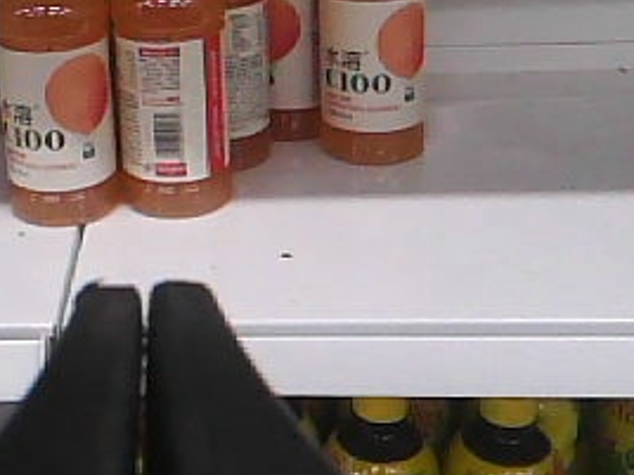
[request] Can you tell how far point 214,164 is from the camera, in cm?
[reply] 65.0 centimetres
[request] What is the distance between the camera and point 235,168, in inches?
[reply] 27.7 inches
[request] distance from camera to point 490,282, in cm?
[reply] 59.8 centimetres
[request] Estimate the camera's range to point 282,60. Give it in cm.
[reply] 72.3 centimetres
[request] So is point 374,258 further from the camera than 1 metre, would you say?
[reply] no
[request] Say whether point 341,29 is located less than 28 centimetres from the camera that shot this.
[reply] no
